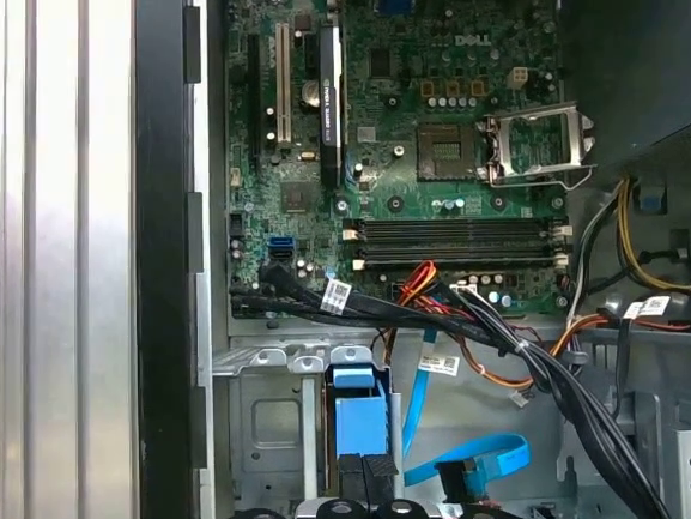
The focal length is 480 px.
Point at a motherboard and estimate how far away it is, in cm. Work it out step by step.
Position in the image: (368, 102)
Edges: (228, 158), (567, 158)
Size in pixels = 567 - 228 = 339 px
True size ≈ 23.7 cm
Depth = focal length * true size / size in pixels = 480 * 23.7 / 339 = 33.6 cm
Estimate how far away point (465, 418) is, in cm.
35.4
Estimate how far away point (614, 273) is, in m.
0.351
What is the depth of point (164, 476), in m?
0.177
